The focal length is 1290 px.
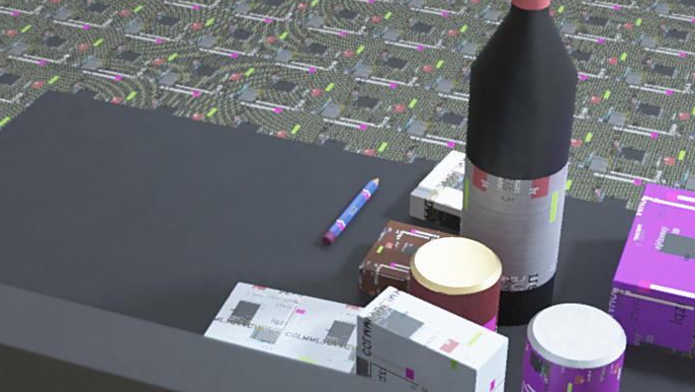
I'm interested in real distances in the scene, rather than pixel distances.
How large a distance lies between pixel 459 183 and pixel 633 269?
0.24 metres

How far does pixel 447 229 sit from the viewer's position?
1269mm

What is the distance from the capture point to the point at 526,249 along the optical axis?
110.0 cm

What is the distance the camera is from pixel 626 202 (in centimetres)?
280.1

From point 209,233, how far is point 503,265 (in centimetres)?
31.0

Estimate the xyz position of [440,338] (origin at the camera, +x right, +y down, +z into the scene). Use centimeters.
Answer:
(6.1, 9.3, 84.3)

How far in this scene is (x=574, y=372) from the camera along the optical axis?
94.4cm

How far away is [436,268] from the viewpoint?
1.03 meters

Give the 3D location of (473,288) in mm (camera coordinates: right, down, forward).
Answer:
(100, 73, 1016)

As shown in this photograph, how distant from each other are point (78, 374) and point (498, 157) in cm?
77.1

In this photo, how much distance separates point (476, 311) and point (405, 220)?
0.27m

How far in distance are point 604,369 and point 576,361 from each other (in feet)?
0.08

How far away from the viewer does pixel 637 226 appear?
116.2 cm

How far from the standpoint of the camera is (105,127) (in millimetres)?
1429

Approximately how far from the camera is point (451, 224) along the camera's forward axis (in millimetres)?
1266

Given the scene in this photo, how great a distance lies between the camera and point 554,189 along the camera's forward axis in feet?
3.54

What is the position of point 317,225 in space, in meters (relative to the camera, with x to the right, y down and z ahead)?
(-0.030, 0.029, 1.274)
